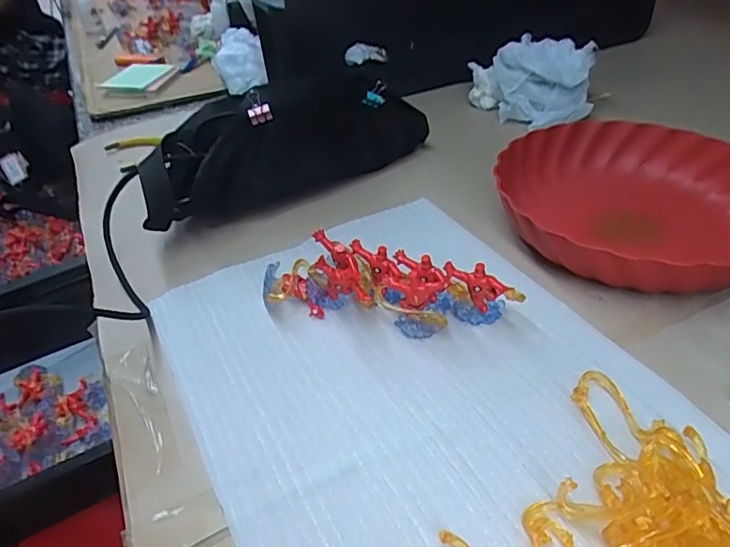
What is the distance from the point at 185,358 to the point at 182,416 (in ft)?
0.184

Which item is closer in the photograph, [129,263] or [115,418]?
[115,418]

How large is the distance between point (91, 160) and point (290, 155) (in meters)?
0.295

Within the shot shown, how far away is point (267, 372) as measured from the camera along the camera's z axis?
38.8 centimetres

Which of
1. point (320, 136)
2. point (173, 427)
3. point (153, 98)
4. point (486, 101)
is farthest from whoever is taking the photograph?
point (153, 98)

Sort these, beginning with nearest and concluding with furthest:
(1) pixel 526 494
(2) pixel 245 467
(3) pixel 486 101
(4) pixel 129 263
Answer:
(1) pixel 526 494 < (2) pixel 245 467 < (4) pixel 129 263 < (3) pixel 486 101

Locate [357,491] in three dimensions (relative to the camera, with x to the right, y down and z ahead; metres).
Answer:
(-0.004, 0.124, 0.303)

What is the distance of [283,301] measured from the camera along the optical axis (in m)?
0.435

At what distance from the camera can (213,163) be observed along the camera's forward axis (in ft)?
1.656

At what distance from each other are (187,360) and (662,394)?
1.074 feet

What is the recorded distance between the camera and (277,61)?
2.491 feet

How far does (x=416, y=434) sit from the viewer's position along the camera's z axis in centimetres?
32.7

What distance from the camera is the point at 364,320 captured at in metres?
0.428

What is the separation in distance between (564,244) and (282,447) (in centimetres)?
24.9

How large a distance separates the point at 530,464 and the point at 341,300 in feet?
0.632

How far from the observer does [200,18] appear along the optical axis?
1036 millimetres

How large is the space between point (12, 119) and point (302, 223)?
716 mm

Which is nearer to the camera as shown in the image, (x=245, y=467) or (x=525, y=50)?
(x=245, y=467)

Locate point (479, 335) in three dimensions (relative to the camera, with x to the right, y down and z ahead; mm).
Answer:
(85, 46, 399)

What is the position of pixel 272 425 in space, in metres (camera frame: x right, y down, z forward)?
(-0.059, 0.098, 0.347)

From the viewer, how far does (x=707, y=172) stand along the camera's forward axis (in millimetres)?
524

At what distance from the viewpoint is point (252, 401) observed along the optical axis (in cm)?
36.8

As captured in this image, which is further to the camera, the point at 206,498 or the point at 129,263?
the point at 129,263
